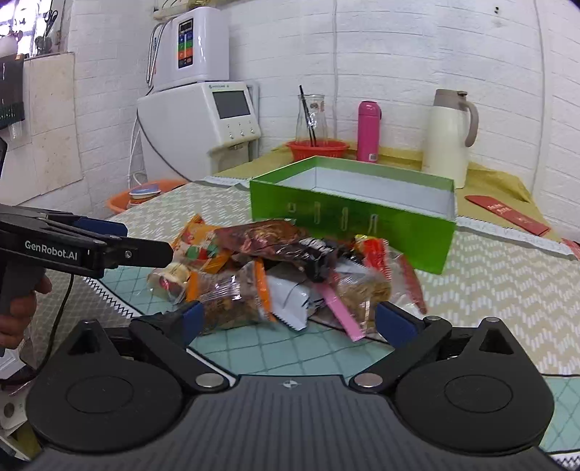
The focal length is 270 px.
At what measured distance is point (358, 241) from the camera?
0.999 ft

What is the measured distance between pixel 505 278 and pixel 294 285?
271mm

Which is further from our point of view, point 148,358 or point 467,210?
point 467,210

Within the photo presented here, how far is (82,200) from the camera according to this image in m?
0.812

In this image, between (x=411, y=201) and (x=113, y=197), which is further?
(x=113, y=197)

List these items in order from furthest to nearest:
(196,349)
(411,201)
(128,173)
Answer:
(128,173)
(411,201)
(196,349)

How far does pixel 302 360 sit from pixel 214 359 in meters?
0.069

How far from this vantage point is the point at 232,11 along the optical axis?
75.8cm

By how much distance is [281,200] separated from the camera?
0.357 m

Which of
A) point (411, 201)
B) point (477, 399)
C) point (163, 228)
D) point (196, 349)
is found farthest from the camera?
point (411, 201)

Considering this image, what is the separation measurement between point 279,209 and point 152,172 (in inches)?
32.90

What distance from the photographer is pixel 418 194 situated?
1.450 ft

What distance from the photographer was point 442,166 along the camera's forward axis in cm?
59.4

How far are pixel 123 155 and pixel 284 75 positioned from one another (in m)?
0.726

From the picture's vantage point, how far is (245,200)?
50.2cm

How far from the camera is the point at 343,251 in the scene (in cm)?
24.6

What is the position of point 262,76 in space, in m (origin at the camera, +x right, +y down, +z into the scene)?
(-0.101, -0.565, 0.841)

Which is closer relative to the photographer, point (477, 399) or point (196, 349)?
point (477, 399)

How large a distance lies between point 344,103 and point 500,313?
2.429ft

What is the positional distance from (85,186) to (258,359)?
103.2 centimetres

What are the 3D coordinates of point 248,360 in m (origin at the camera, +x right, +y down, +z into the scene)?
(-0.032, 0.097, 0.190)

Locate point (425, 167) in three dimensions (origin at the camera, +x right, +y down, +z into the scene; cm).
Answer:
(36.1, -18.0, 64.4)

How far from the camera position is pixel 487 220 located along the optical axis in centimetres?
41.2
